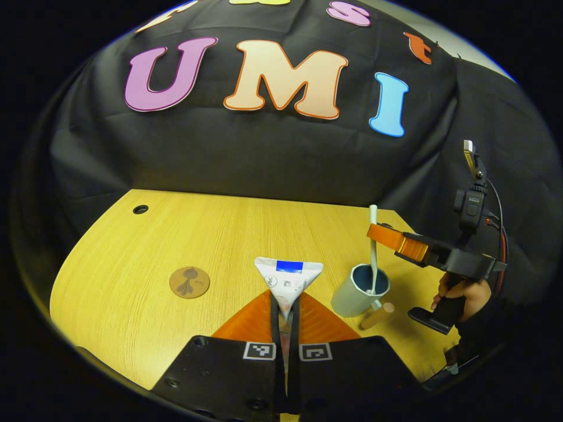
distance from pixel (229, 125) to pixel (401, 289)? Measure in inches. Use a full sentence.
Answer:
Between pixel (229, 125) and pixel (401, 289), the distance is 27.5 inches.
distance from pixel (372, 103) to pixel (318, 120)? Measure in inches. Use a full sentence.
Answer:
Between pixel (372, 103) and pixel (318, 120), the distance is 9.1 inches.
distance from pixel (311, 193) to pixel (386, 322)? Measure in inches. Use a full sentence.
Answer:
Between pixel (311, 193) and pixel (386, 322), the distance is 21.2 inches.
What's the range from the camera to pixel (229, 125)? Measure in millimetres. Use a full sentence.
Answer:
Pixel (229, 125) lies at roughly 492 millimetres from the camera.
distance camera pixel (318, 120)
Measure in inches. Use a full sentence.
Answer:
Pixel (318, 120) has a depth from the camera of 20.8 inches.
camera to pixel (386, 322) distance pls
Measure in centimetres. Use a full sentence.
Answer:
In this image, the depth of pixel (386, 322) is roughly 27.4 centimetres.
